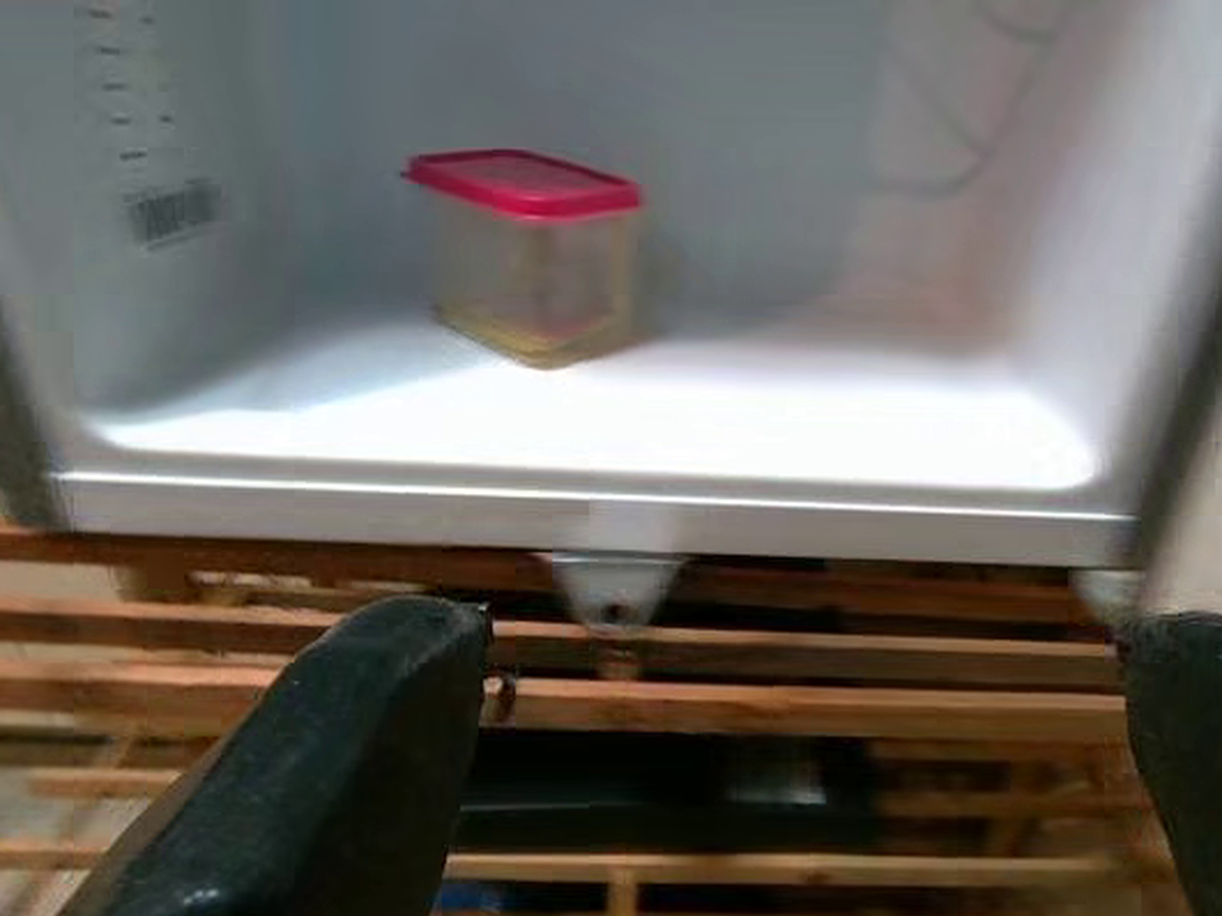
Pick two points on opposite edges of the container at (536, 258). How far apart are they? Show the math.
True size ≈ 8.2 cm
Edge pixels: (436, 258), (636, 258)
Size in the image = 636 - 436 = 200 px
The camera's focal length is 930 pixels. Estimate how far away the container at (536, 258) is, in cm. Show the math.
Distance = focal length × true size / size in the image = 930 × 8.2 / 200 = 38.1 cm
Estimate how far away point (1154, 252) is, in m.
0.30
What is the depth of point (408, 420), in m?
0.34
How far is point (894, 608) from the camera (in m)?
0.34
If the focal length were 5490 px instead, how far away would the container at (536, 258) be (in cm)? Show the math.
Distance = focal length × true size / size in the image = 5490 × 8.2 / 200 = 225.1 cm
